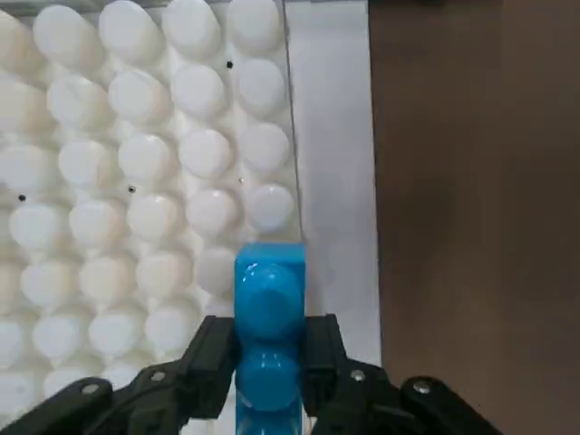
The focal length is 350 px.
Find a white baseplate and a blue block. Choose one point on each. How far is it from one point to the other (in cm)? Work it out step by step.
White baseplate: pixel (119, 173), depth ~ 19.0 cm
Blue block: pixel (269, 304), depth ~ 12.6 cm
Gap in the image plane ~ 10.3 cm
Depth gap = 19.0 - 12.6 = 6.4 cm
Total distance = sqrt(gap in the image plane**2 + depth gap**2) = sqrt(10.3**2 + 6.4**2) = 12.1 cm
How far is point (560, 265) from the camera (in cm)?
22.7
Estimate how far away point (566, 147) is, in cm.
21.5
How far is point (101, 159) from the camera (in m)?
0.181
